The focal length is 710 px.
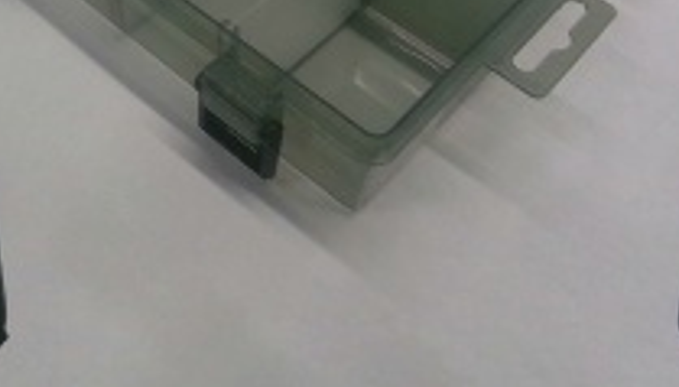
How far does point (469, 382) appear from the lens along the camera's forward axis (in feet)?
0.596

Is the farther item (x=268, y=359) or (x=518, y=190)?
(x=518, y=190)

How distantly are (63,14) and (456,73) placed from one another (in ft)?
0.430

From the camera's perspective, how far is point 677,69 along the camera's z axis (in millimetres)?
238

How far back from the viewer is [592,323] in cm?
19.3

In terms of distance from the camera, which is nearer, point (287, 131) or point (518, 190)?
point (287, 131)

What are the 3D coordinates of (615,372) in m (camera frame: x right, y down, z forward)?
(0.069, 0.045, 0.188)

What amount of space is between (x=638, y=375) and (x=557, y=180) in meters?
0.057

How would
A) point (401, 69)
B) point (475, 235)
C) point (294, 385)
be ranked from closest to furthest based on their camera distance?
point (294, 385), point (475, 235), point (401, 69)

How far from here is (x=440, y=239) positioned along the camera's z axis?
0.199 metres

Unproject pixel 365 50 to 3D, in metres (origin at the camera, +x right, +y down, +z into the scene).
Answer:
(0.008, -0.046, 0.226)

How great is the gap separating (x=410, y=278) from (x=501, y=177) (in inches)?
1.70

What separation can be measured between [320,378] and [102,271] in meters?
0.063

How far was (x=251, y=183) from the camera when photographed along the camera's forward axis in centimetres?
20.1

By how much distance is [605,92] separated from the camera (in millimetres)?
230

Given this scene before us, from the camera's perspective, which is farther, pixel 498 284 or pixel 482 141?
pixel 482 141

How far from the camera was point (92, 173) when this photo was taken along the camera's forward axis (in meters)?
0.197

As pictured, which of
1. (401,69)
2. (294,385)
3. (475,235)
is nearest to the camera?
(294,385)

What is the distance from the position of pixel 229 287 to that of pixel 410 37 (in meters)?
0.102

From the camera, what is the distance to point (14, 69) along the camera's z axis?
0.690 feet

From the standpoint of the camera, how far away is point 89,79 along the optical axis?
211mm

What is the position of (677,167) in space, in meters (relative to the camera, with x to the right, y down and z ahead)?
(0.100, -0.008, 0.220)

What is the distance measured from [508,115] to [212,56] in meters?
0.095
